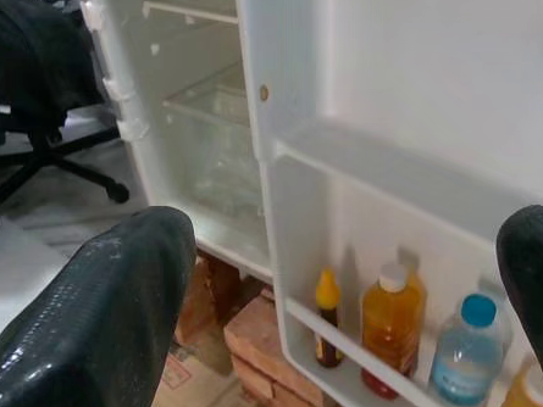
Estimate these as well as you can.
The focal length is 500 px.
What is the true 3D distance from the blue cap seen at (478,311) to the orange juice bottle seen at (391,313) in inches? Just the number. 4.2
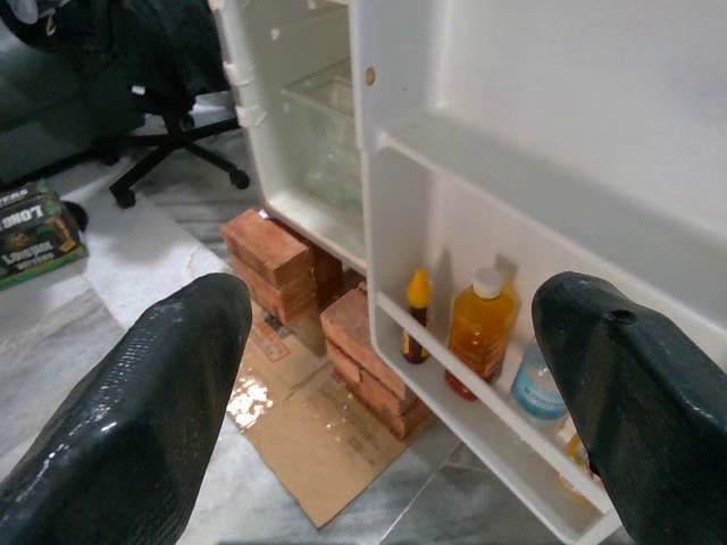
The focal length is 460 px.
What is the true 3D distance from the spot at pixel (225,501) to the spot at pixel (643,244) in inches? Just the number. 30.4
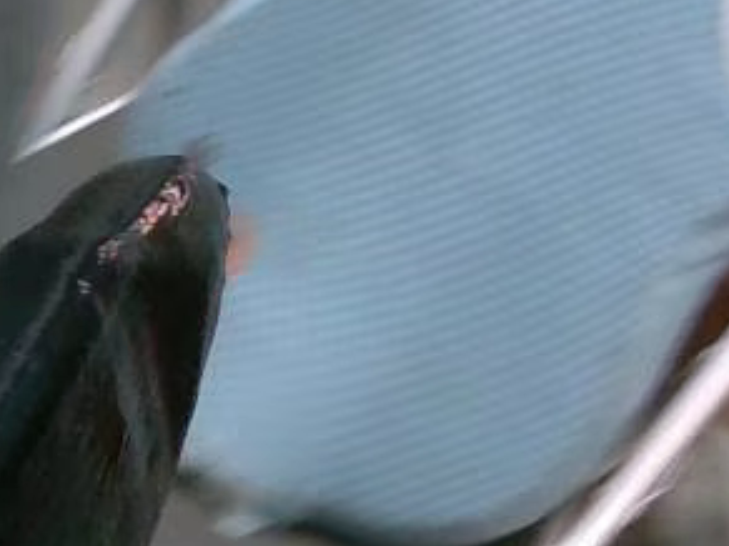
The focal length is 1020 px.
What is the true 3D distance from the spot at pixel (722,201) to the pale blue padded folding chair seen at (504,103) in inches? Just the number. 4.0
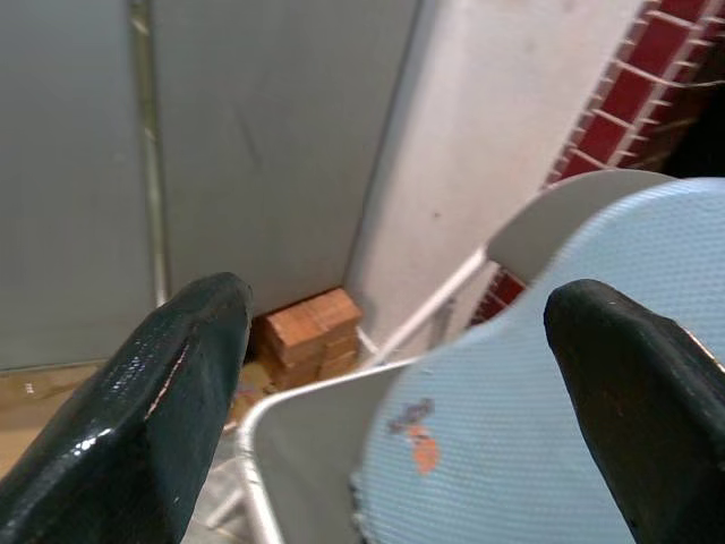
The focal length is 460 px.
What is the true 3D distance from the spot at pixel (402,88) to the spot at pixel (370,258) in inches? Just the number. 13.5
